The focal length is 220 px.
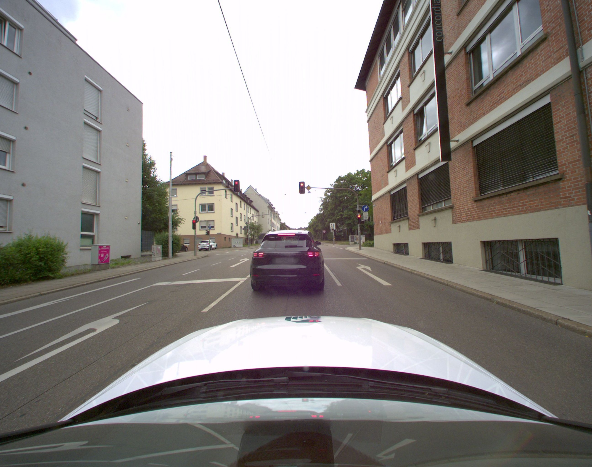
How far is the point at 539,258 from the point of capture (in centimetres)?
600

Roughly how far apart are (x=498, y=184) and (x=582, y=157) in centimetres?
251

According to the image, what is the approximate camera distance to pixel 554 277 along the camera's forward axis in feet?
19.2

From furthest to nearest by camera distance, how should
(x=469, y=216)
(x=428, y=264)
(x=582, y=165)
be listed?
1. (x=428, y=264)
2. (x=469, y=216)
3. (x=582, y=165)

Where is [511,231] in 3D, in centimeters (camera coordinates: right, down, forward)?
(650, -2, 680)

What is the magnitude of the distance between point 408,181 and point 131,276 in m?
15.3

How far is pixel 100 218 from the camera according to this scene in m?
14.4

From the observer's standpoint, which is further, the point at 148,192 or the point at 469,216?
the point at 148,192

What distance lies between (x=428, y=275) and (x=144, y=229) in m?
22.3

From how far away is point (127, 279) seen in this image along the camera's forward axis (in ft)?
30.1

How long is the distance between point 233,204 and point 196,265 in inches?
1302

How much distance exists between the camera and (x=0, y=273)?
7.68 metres

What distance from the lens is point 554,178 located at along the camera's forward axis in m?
5.58

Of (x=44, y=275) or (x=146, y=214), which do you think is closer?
(x=44, y=275)

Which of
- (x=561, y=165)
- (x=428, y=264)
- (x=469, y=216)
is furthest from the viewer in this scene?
(x=428, y=264)

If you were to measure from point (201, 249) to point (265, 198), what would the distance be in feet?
134

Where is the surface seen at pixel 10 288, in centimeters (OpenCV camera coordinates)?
(-994, 191, 759)

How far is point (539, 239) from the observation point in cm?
620

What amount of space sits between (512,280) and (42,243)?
16.4 meters

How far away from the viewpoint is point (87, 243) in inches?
540

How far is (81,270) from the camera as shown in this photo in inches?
417

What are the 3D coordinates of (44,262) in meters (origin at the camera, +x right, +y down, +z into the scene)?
(-10.12, 1.19, 8.77)

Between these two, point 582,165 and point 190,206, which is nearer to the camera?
point 582,165
